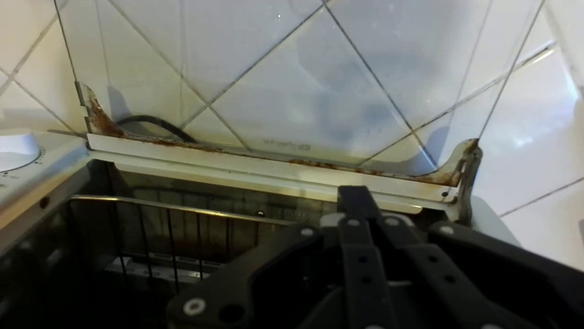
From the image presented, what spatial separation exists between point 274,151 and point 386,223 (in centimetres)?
14.9

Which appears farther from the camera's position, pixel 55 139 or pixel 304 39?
pixel 55 139

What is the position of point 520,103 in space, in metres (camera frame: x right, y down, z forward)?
(0.153, -0.043, 0.227)

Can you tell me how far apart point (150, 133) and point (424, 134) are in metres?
0.211

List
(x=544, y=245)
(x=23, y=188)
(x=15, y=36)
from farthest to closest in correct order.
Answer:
(x=544, y=245) → (x=15, y=36) → (x=23, y=188)

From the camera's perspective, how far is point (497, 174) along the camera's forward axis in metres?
0.254

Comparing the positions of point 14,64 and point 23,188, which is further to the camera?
point 14,64

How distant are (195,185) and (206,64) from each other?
9.3cm

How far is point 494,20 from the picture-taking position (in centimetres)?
20.4

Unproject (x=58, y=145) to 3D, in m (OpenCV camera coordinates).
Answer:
(-0.168, -0.015, 0.239)

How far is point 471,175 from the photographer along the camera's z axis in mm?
208

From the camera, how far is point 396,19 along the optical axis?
0.686 ft

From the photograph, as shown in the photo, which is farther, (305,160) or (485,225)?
(305,160)

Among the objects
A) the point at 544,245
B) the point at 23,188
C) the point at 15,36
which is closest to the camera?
the point at 23,188

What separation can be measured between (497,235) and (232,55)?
0.207 metres

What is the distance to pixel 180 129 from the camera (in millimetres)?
265

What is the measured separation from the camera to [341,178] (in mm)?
238

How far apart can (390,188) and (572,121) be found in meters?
0.132

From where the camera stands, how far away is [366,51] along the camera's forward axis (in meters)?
0.220

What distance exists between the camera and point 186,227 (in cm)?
24.0

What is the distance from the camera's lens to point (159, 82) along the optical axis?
0.808 feet

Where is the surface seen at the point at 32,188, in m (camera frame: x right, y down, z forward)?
(-0.160, 0.013, 0.205)
